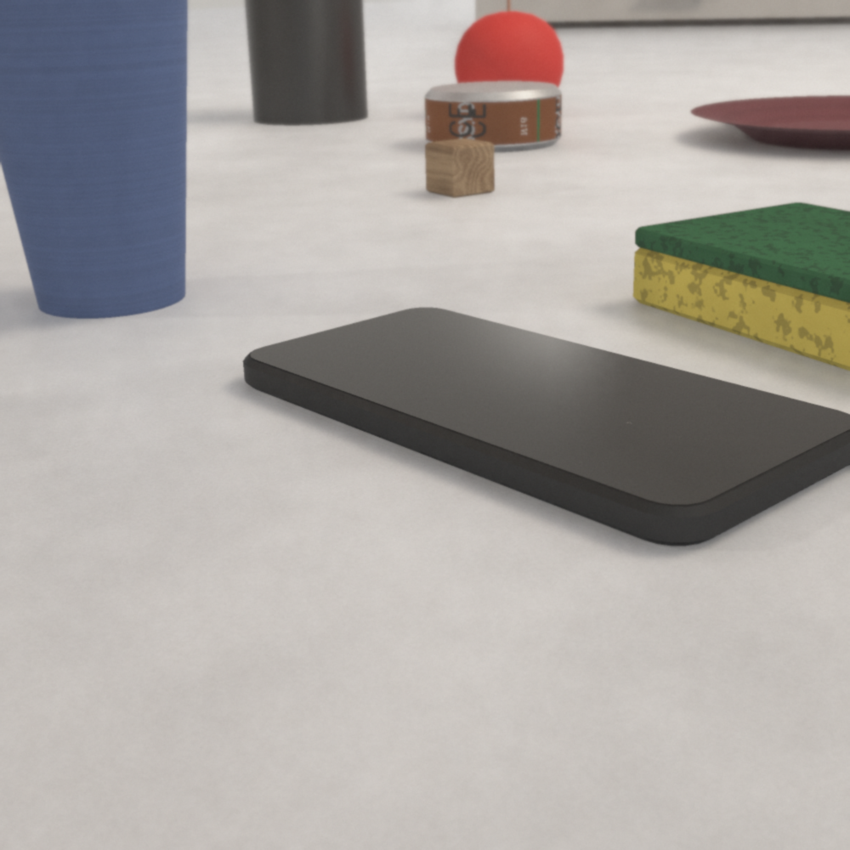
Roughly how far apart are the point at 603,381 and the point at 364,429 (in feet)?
0.192

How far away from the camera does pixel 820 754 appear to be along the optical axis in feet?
0.529

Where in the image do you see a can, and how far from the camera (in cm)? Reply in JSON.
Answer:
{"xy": [495, 114], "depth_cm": 70.2}

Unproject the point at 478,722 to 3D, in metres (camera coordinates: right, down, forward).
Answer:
(0.008, 0.043, 0.170)

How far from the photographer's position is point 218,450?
27.2 cm

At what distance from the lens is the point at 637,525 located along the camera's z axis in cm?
22.1

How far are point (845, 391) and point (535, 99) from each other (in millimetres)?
449

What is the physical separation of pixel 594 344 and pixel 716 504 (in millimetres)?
127

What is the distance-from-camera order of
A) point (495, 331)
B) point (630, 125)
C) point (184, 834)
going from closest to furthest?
point (184, 834), point (495, 331), point (630, 125)

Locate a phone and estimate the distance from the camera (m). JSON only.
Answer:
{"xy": [563, 420], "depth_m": 0.261}

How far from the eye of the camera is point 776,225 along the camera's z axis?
1.219 feet

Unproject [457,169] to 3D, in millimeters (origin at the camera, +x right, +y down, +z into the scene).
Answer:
(16, -122, 567)

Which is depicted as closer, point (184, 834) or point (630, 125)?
point (184, 834)

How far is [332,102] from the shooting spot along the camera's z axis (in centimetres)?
87.5

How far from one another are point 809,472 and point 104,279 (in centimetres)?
23.3

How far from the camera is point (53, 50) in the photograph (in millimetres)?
346

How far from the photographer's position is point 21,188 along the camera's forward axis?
0.370 meters

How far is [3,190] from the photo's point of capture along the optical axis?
2.073 feet

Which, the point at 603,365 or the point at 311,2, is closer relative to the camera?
the point at 603,365
